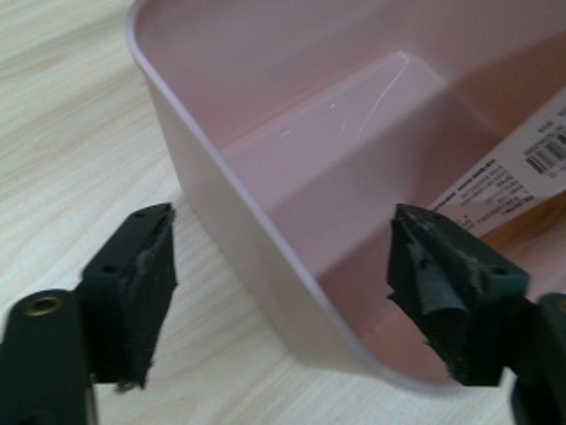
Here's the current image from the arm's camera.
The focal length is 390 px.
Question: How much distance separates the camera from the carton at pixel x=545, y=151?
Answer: 15.5 centimeters

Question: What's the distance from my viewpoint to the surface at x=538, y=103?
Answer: 25.2 centimeters

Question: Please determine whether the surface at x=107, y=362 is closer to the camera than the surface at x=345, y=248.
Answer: yes

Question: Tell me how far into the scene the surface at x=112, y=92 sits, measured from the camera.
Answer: 26.1 centimeters

